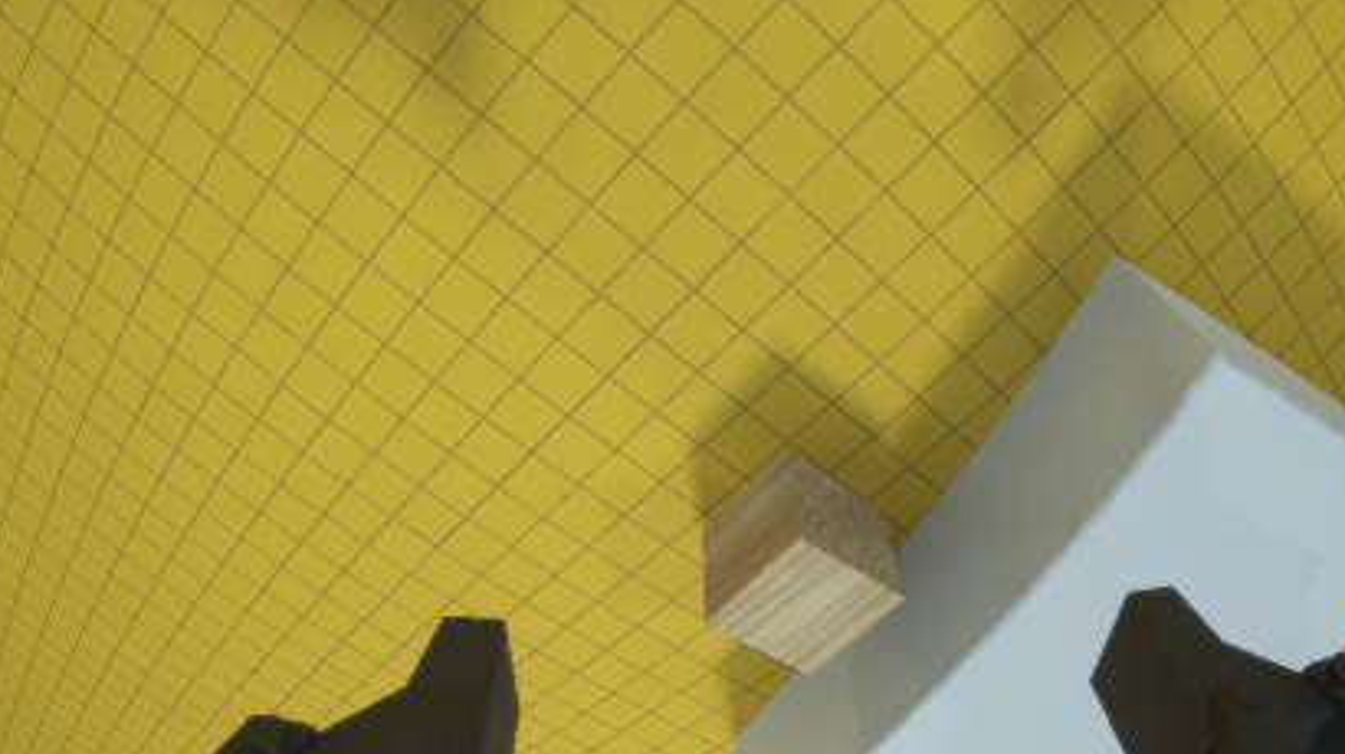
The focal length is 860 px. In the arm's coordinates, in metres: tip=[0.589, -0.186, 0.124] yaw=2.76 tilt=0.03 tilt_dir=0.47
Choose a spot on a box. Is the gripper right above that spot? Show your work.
Box: at (1038, 581)
Going straight down, the gripper lands at: (781, 400)
Offset right in the image: about 0.038 m
Offset up in the image: about -0.012 m
Image right, in the arm's axes = (cos(yaw), sin(yaw)) = (cos(2.76), sin(2.76)) = (-0.928, 0.372)
Image up, in the arm's axes = (-sin(yaw), cos(yaw)) = (-0.372, -0.928)
Move = offset right * image right + offset up * image up = 0.038 * (-0.928, 0.372) + (-0.012) * (-0.372, -0.928) = (-0.031, 0.025) m
New position = tip + move = (0.589, -0.186) + (-0.031, 0.025) = (0.558, -0.161) m
Length of the move = sqrt((-0.031)^2 + 0.025^2) = 0.040 m
Lined up (within 0.02 m)? 0.040 >= 0.02, so no
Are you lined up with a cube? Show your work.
Cube: at (798, 565)
Going straight down, the gripper lands at: (781, 400)
Offset right in the image: about 0.002 m
Offset up in the image: about -0.016 m
Image right, in the arm's axes = (cos(yaw), sin(yaw)) = (cos(2.76), sin(2.76)) = (-0.928, 0.372)
Image up, in the arm's axes = (-sin(yaw), cos(yaw)) = (-0.372, -0.928)
Move = offset right * image right + offset up * image up = 0.002 * (-0.928, 0.372) + (-0.016) * (-0.372, -0.928) = (0.004, 0.016) m
New position = tip + move = (0.589, -0.186) + (0.004, 0.016) = (0.593, -0.170) m
Length of the move = sqrt(0.004^2 + 0.016^2) = 0.016 m
Lined up (within 0.02 m)? 0.016 < 0.02, so yes
